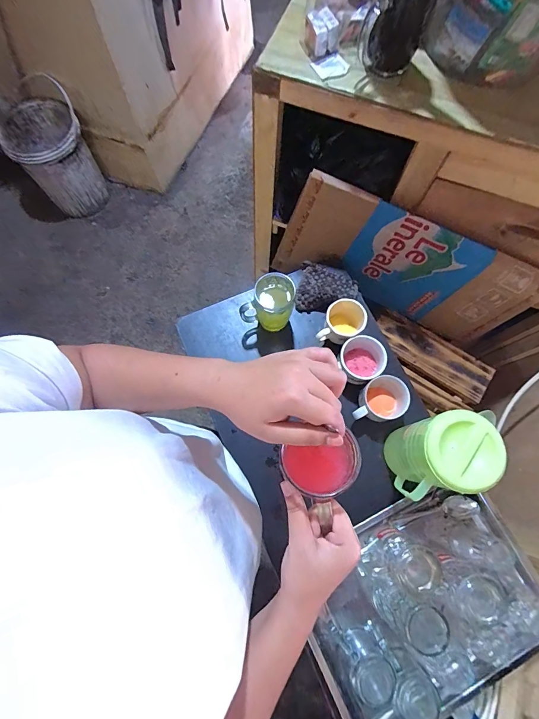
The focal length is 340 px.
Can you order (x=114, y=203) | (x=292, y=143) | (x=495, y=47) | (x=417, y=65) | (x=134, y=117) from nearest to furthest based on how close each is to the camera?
1. (x=495, y=47)
2. (x=417, y=65)
3. (x=292, y=143)
4. (x=134, y=117)
5. (x=114, y=203)

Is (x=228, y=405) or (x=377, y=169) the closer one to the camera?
(x=228, y=405)

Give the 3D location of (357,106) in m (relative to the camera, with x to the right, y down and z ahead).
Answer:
(0.135, -0.386, 0.522)

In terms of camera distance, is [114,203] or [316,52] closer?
[316,52]

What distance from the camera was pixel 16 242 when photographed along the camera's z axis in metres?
1.485

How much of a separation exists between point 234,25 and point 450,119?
6.052 feet

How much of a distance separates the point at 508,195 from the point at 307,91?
1.238 ft

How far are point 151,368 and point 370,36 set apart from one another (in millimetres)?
548

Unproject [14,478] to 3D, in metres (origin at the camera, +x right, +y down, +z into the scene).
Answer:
(-0.169, 0.079, 0.227)

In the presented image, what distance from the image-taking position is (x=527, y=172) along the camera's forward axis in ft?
1.731

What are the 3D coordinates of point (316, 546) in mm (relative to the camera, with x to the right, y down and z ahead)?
(43, 173, 317)

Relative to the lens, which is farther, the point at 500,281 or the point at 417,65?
the point at 500,281

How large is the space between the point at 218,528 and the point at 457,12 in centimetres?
73.0

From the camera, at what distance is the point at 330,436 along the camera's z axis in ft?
0.942

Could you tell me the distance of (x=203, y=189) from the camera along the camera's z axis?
1.577 meters

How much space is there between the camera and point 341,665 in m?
0.535

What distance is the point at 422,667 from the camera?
1.776 ft

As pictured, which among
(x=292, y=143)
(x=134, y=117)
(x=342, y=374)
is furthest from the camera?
(x=134, y=117)

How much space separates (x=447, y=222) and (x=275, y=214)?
0.373 m

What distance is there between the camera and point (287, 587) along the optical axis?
314 millimetres

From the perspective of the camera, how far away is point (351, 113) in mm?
539

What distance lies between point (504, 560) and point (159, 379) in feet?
1.898

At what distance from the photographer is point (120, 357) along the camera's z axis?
38.0cm
